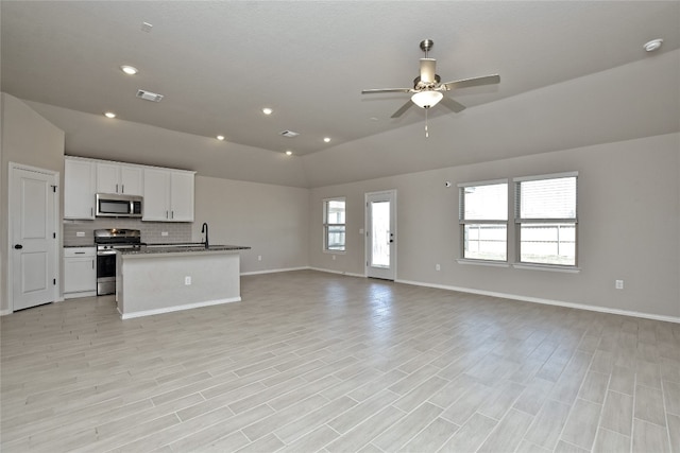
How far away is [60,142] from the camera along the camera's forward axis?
17.6ft

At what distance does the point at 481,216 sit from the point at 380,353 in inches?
157

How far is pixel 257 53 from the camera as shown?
329 cm

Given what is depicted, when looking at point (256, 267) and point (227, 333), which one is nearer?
point (227, 333)

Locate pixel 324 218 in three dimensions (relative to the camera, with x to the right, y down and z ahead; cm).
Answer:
(-45, -25, 930)

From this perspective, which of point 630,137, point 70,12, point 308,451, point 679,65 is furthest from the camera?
point 630,137

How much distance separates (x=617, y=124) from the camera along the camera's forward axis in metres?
4.36

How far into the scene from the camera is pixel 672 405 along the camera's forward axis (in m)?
2.23

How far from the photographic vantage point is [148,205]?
21.4 feet

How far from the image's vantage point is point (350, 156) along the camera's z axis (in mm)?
7418

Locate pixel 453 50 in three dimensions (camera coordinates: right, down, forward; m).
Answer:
(1.14, -1.77, 3.18)

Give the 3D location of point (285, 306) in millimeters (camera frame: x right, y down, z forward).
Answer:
(-871, 1269, 5039)

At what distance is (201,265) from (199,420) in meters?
3.24

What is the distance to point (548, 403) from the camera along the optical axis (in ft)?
7.38

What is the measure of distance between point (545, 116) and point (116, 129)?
23.2 feet

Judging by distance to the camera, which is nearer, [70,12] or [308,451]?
[308,451]

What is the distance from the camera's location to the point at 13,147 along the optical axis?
14.6 feet

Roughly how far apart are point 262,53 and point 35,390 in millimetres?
3503

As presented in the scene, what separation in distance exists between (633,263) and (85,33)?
712 cm

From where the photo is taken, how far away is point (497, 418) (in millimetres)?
2074

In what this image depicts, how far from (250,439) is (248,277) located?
251 inches

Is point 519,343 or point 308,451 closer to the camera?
point 308,451

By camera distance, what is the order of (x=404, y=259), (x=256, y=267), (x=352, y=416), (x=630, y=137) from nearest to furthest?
(x=352, y=416) < (x=630, y=137) < (x=404, y=259) < (x=256, y=267)
